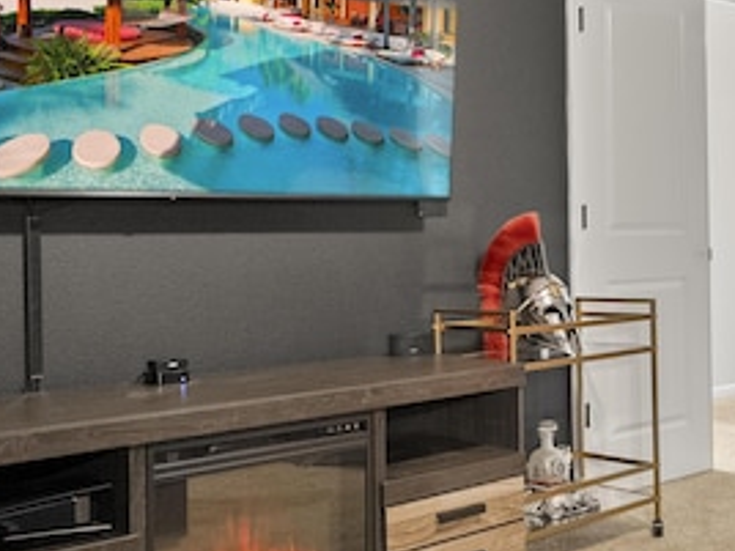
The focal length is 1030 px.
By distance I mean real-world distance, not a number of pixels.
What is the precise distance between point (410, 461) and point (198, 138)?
3.51ft

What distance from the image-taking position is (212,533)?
250 centimetres

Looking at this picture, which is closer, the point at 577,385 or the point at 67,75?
the point at 67,75

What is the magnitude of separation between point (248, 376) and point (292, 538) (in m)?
0.50

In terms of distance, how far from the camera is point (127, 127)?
2802 mm

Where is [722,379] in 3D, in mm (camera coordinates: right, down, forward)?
(2230, 661, 6272)

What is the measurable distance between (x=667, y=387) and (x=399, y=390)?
188 cm

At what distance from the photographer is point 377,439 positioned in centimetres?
272

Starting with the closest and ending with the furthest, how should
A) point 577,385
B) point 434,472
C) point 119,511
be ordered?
point 119,511
point 434,472
point 577,385

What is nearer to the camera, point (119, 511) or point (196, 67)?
point (119, 511)

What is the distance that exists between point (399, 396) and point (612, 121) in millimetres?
1844

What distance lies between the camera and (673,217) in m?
4.26

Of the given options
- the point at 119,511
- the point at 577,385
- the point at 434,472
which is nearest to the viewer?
the point at 119,511

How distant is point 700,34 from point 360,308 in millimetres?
2140

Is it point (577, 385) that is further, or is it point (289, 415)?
point (577, 385)

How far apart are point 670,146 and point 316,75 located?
184 centimetres

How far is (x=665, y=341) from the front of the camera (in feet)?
13.8

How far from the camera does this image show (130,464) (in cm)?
236

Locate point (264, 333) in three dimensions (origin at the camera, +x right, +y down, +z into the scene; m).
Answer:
(-0.29, 0.17, 3.19)

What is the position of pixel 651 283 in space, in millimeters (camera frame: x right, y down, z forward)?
(1180, 36, 4175)

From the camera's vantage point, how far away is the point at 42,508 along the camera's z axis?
230 cm

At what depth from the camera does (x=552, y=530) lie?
327 centimetres

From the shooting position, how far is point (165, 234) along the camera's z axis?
3022 mm
